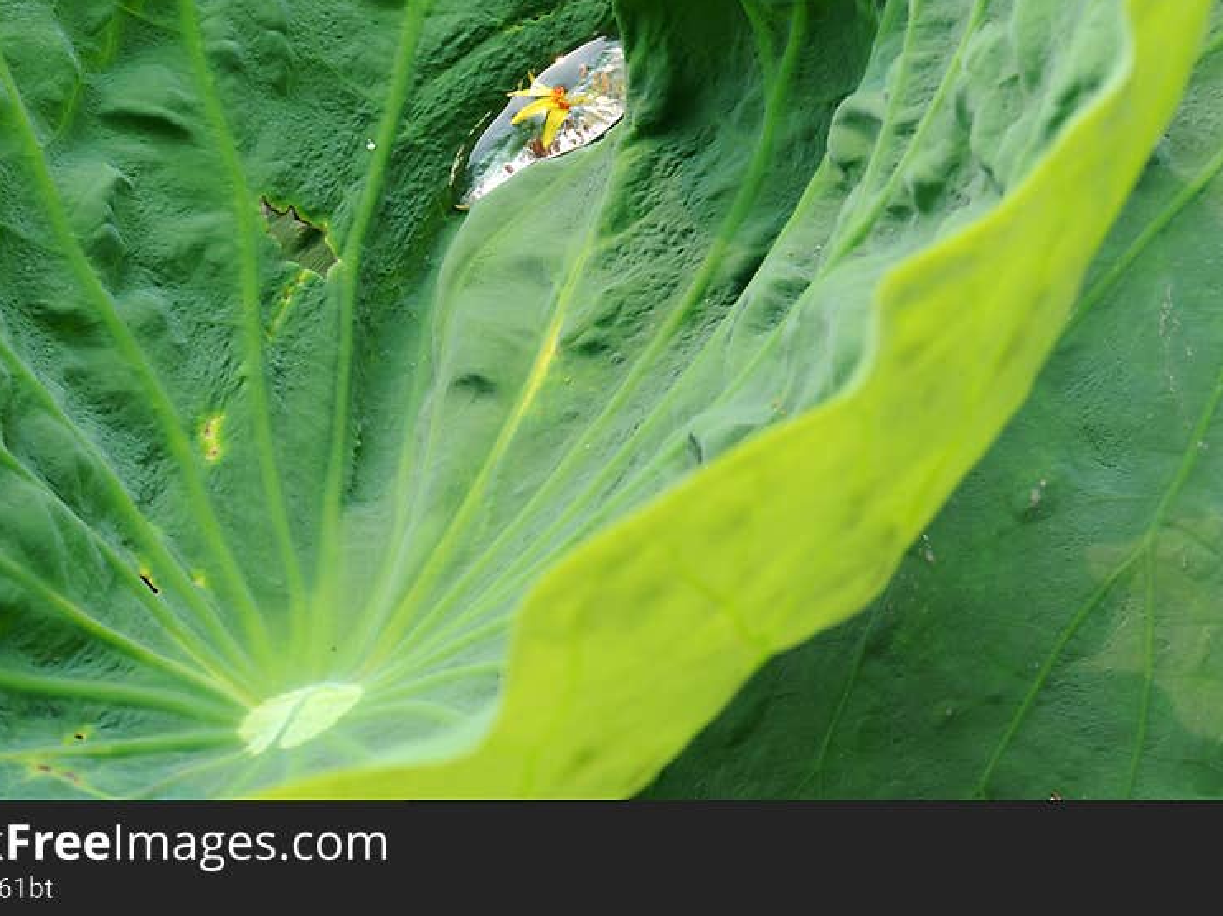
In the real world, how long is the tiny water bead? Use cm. Approximately 4.2 cm.
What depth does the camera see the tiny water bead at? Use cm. Its depth is about 55.7 cm.
